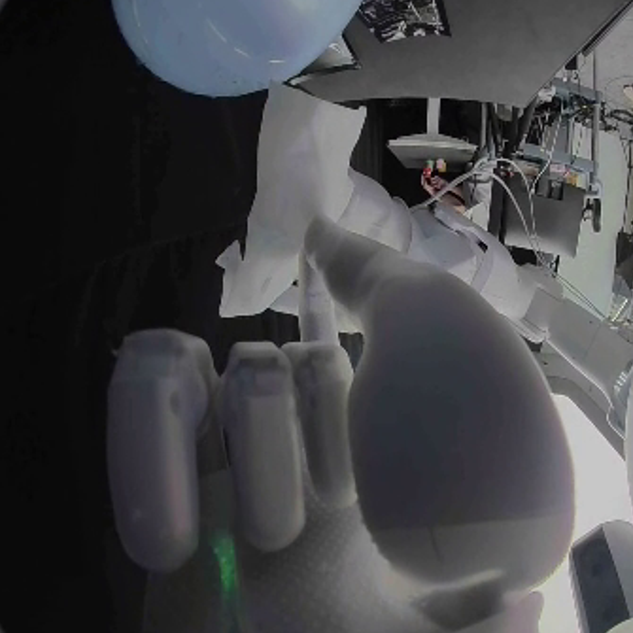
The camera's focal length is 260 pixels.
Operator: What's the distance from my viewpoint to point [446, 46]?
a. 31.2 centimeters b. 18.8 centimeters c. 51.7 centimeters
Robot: a
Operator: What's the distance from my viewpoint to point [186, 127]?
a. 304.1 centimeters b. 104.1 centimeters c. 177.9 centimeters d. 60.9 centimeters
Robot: d
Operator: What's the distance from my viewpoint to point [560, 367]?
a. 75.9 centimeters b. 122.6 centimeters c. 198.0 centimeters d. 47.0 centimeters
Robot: c
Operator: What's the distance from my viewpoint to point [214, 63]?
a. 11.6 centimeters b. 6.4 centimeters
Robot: a
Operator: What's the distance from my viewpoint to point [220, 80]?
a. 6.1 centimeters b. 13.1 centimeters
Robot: b
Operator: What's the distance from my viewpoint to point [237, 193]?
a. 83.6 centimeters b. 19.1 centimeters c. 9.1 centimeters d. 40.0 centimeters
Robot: a
